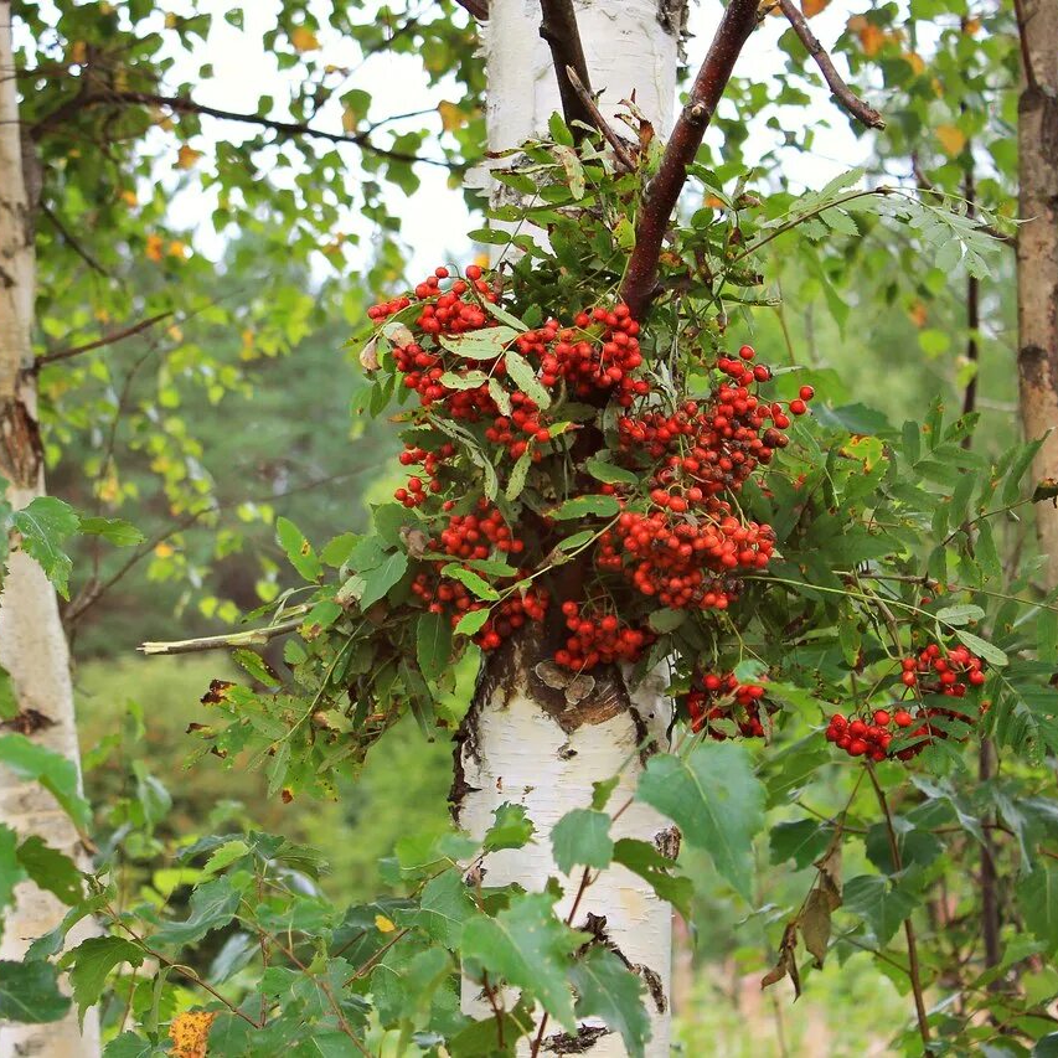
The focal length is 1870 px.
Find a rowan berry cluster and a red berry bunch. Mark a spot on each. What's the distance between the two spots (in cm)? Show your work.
Rowan berry cluster: pixel (915, 708), depth ≈ 99.1 cm
Red berry bunch: pixel (684, 553), depth ≈ 90.6 cm
Gap in the image plane ≈ 16.2 cm
Depth gap = 99.1 - 90.6 = 8.5 cm
Distance = √(gap in the image plane² + depth gap²) = √(16.2² + 8.5²) = 18.3 cm
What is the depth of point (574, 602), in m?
0.97
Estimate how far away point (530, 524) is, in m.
0.99
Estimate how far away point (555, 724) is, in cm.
97.6
